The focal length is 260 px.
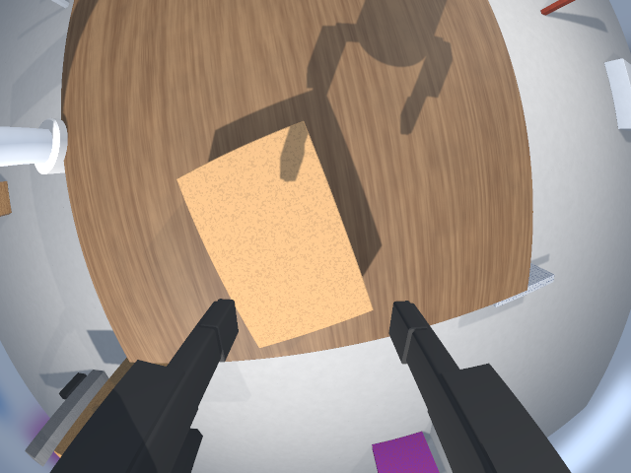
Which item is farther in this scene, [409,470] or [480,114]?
[409,470]

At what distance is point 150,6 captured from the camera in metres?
0.210

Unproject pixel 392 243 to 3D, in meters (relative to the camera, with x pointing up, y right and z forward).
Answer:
(-0.009, 0.092, 0.302)

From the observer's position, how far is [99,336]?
1.334 m

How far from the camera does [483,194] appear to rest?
291mm

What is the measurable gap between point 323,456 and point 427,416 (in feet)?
3.084

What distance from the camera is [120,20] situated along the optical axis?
0.688 feet

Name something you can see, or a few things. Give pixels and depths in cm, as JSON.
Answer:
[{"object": "box", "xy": [276, 236], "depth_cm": 22.2}]

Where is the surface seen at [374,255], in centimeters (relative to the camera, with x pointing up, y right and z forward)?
(-2.3, 7.0, 30.4)

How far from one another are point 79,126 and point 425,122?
1.566 feet

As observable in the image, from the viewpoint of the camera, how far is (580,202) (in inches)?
48.78

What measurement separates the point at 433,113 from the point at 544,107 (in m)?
1.731

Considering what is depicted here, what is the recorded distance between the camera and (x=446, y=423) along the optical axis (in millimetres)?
60

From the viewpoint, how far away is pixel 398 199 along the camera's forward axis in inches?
11.40

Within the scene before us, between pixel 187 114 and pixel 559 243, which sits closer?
pixel 187 114

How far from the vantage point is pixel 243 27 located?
233mm

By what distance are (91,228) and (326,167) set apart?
34.5 centimetres
